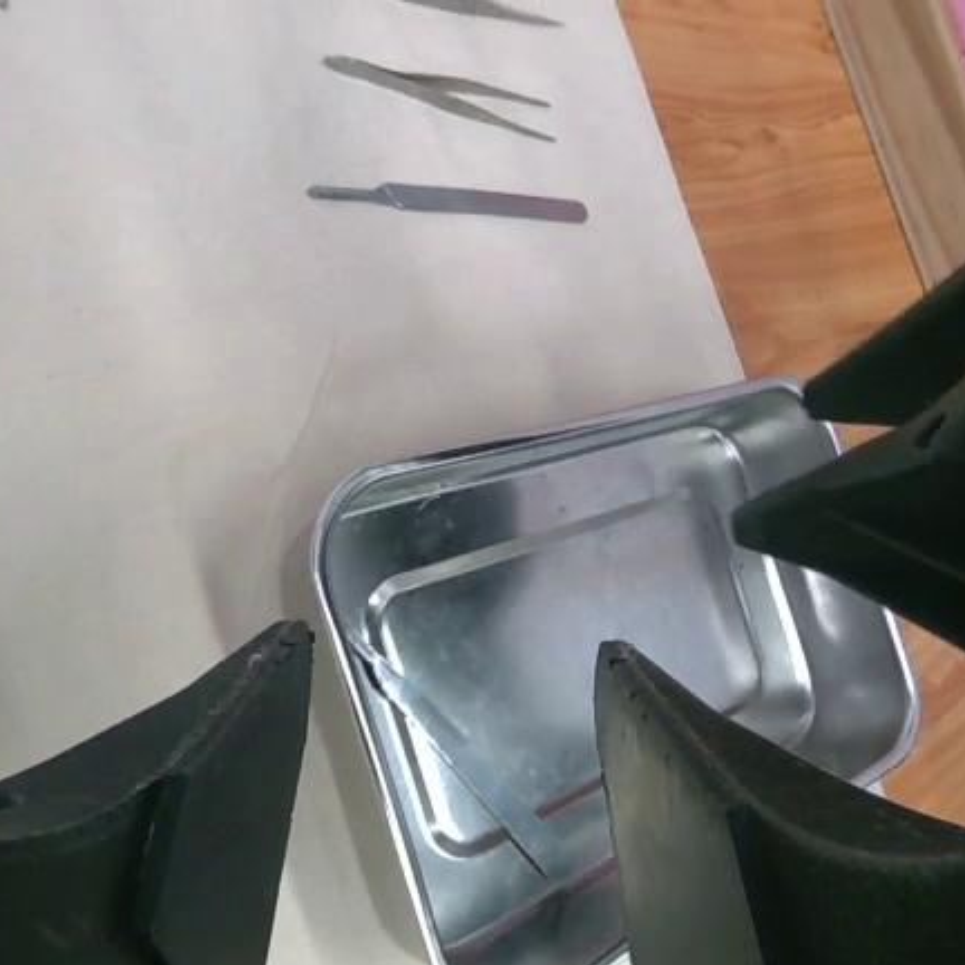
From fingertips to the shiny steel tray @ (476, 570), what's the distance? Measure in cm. The fingertips are 15.5 cm from the shiny steel tray @ (476, 570).
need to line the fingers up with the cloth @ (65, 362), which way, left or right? Left, no doubt.
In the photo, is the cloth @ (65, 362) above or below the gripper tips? In the photo, the cloth @ (65, 362) is above the gripper tips.
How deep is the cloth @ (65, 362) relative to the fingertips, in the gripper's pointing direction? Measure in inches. Close to 4.4 in.
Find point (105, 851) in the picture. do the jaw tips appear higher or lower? The jaw tips are higher in the picture.
